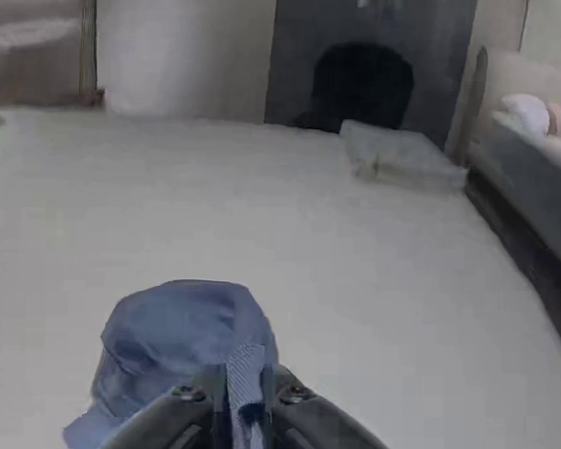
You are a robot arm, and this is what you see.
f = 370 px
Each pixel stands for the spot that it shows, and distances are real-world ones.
Judging from the image, how far is point column 78, row 172 from point column 10, row 279? Tell me briefly.
~376mm
Measure the straight-line distance from point column 297, row 270 to point column 290, row 94. Tell me briefly.
It comes to 2308mm.
Which one is farther, camera-wise: point column 10, row 279 or point column 26, row 216? Tell me briefly.
Point column 26, row 216, I'd say.
